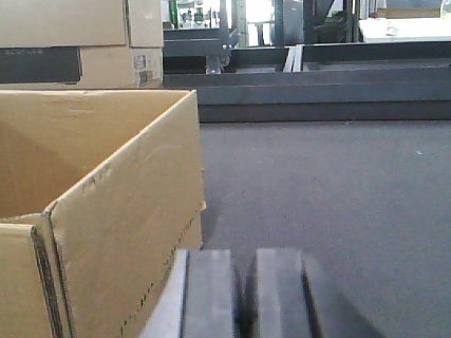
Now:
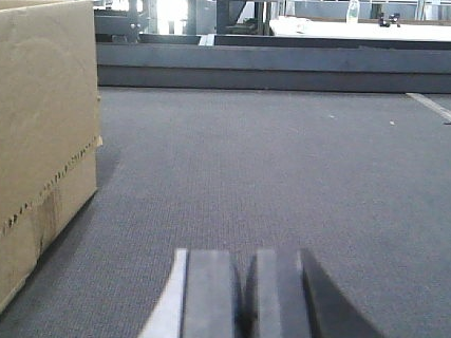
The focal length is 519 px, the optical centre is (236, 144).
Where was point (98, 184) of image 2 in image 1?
[203, 239]
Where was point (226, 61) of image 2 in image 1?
[313, 96]
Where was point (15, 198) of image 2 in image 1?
[144, 281]
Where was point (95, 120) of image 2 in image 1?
[200, 188]
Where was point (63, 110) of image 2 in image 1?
[176, 193]
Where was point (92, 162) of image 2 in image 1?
[198, 223]
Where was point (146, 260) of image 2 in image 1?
hidden
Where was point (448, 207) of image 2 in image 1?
out of view
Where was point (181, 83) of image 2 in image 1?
[271, 118]
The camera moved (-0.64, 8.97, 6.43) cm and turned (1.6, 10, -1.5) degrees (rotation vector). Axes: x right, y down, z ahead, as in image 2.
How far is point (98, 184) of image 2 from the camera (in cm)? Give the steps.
Same point in image 1: (203, 239)
Lens distortion: small
With the camera's turn undone = (203, 239) rotated by (-1.6, -10, 1.5) degrees = (107, 255)
Parallax in y = 255 − 184 = 71 px
Pixels from centre = 255 − 144 = 111 px
Depth = (focal length × move down − pixels from centre × move ahead) / parallax = (519 × 8.97 − 111 × 6.43) / 71 = (4655.43 − 713.73) / 71 = 3941.7 / 71 = 55.5 cm
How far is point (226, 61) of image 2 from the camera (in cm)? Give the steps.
Same point in image 1: (313, 96)
Lens distortion: small
With the camera's turn undone = (313, 96) rotated by (-1.6, -10, 1.5) degrees = (223, 112)
Parallax in y = 112 − 61 = 51 px
Pixels from centre = 112 − 144 = -32 px
Depth = (focal length × move down − pixels from centre × move ahead) / parallax = (519 × 8.97 − (-32) × 6.43) / 51 = (4655.43 − (-205.76)) / 51 = 4861.19 / 51 = 95.3 cm
